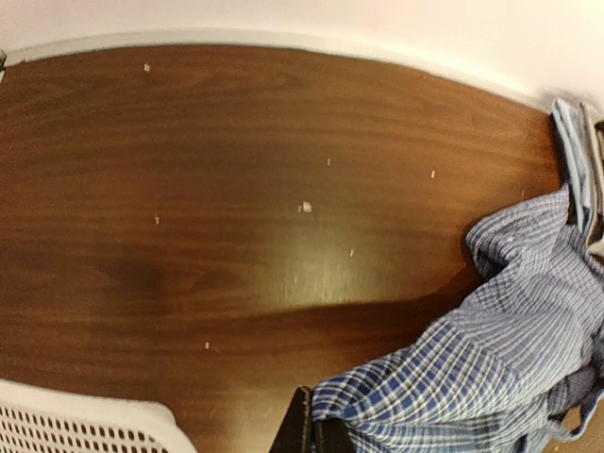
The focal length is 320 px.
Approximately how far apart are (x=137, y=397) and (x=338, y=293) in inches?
7.76

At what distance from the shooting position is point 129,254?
0.767 ft

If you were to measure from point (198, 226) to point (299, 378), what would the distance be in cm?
15.2

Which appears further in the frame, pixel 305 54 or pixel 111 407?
pixel 305 54

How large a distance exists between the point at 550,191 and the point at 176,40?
502mm

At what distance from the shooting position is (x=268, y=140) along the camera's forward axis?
0.274 metres

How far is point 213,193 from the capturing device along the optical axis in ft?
0.842

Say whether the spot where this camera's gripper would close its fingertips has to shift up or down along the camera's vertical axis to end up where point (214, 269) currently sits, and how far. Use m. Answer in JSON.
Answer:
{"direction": "up", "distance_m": 0.026}

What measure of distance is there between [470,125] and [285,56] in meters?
0.227

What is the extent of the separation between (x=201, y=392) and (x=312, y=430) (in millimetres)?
198

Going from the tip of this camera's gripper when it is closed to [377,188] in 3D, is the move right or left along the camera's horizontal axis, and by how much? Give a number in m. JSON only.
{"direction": "right", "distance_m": 0.062}

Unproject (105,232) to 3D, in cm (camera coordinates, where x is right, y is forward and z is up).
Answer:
(-17.3, 23.1, 0.3)

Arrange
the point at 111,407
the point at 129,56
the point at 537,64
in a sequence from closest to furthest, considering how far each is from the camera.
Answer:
the point at 111,407 → the point at 129,56 → the point at 537,64

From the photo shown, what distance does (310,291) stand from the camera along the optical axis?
26.1cm

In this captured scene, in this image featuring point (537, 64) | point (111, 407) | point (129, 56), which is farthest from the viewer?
point (537, 64)

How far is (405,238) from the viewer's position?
0.287 metres

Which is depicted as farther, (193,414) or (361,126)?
(361,126)

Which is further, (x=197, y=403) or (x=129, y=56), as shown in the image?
(x=129, y=56)

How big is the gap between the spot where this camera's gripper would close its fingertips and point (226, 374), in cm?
17.0

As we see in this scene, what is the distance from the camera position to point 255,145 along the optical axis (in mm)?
271

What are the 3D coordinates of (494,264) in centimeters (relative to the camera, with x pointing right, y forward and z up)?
(19.1, 28.9, -3.0)

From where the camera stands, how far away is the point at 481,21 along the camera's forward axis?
266 millimetres

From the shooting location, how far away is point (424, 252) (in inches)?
11.40

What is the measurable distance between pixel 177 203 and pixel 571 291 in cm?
41.6

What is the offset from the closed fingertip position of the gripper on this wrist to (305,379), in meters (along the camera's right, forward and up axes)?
(-0.005, 0.156, -0.068)

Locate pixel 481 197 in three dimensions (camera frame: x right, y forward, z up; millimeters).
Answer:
(191, 316, 43)

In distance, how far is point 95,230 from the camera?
0.753 ft
